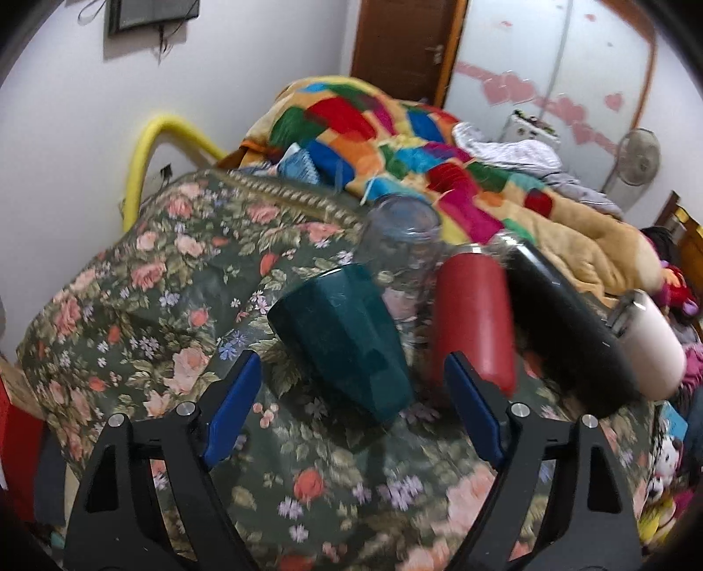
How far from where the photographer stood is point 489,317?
0.160m

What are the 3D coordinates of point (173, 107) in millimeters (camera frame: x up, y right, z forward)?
(771, -782, 804)

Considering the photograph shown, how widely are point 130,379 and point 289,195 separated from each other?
389 millimetres

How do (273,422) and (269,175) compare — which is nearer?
(273,422)

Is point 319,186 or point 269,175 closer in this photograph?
point 319,186

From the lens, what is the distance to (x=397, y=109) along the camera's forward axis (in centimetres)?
72.9

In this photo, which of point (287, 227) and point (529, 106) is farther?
point (529, 106)

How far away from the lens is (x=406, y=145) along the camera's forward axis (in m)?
0.694

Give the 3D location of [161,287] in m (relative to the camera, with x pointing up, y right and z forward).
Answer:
(-0.004, -0.210, 0.244)

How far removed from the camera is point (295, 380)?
0.185 m

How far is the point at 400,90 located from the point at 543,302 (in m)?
2.695

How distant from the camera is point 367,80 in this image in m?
2.125

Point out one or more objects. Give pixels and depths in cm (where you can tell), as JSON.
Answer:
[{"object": "black flask", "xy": [567, 329], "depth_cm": 17.2}, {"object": "clear plastic cup", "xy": [402, 239]}, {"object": "teal cup", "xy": [343, 341], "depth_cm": 13.7}, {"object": "floral quilt", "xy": [145, 281], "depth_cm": 24.6}, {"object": "red tumbler", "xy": [472, 316], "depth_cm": 16.2}]

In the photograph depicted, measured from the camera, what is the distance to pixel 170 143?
0.894 metres

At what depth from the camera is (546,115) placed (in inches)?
50.72

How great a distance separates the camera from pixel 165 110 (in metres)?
0.769

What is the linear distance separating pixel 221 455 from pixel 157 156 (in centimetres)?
129.4

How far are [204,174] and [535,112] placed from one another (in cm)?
210.0
